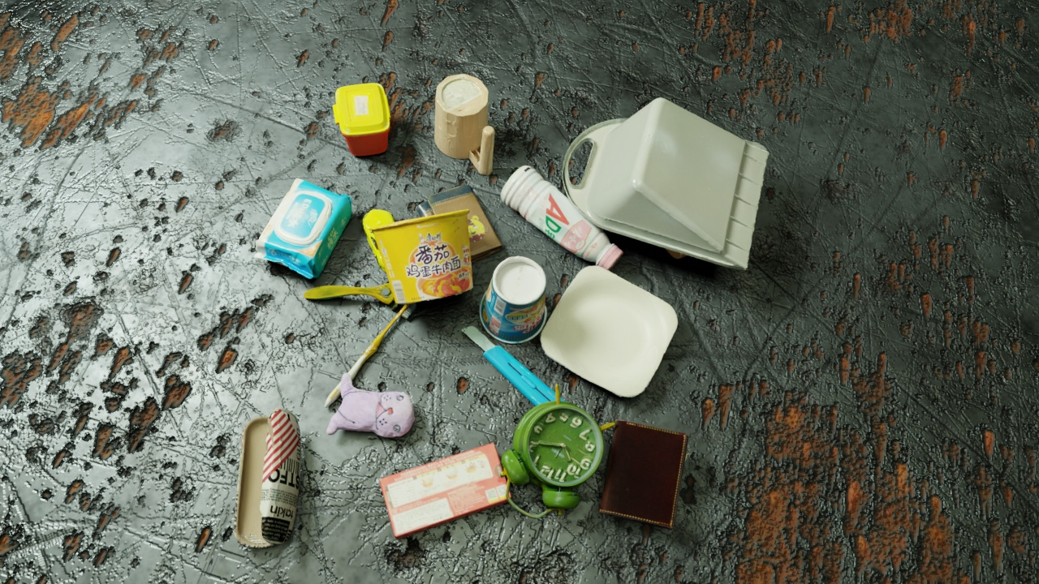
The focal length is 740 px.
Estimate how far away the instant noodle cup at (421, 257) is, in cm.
100.9
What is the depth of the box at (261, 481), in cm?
91.6
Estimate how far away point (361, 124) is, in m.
1.091
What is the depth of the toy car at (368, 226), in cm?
108.0
